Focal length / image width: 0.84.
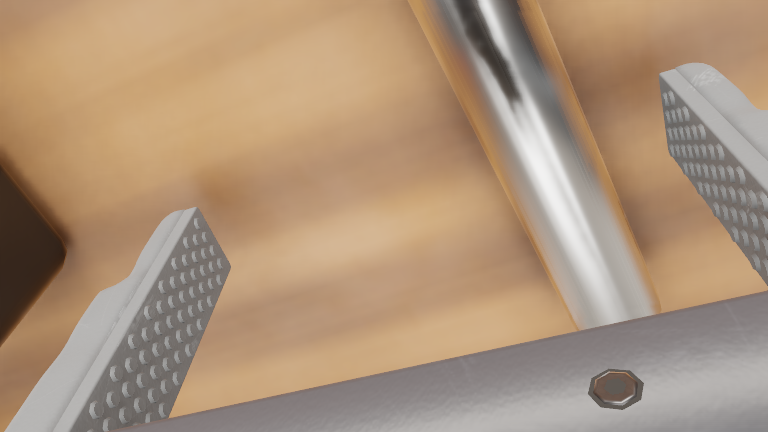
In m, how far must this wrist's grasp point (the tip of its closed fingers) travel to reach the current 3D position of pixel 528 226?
0.028

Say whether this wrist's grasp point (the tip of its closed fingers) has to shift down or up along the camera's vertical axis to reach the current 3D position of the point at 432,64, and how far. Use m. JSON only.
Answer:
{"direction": "up", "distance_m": 0.028}

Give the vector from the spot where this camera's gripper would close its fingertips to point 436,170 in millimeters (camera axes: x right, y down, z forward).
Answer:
(5, -3, 16)

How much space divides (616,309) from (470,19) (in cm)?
8.3

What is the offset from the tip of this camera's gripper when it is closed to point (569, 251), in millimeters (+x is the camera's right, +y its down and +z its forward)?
(35, 17, 0)

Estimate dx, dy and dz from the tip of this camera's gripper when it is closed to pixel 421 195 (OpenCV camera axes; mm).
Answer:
(1, 3, 20)

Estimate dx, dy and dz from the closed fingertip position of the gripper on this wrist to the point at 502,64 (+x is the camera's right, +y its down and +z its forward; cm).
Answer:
(1.5, -2.2, -2.4)

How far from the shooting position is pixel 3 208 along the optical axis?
0.166 metres

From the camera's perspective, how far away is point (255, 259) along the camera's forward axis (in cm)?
18.9

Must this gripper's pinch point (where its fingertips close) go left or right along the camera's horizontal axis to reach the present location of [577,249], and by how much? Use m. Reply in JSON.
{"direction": "right", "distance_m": 0.037}

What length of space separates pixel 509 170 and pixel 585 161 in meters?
0.017

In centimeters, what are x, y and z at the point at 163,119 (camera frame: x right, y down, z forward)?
(-5.7, -2.5, 16.7)

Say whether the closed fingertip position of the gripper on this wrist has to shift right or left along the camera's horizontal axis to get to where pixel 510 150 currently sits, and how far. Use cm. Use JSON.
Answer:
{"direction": "right", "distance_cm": 1.9}

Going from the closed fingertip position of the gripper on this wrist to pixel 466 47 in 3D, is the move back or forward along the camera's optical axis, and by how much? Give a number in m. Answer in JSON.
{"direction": "back", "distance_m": 0.025}

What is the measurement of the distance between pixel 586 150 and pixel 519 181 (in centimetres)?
1.6

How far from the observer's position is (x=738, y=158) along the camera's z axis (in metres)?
0.104

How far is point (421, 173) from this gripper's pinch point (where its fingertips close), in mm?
17

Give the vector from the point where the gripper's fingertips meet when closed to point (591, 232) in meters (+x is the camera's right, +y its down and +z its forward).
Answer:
(0.039, 0.013, -0.004)

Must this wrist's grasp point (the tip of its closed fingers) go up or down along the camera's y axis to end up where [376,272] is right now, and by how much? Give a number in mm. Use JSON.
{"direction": "down", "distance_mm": 25}

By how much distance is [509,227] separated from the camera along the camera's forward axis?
180 millimetres
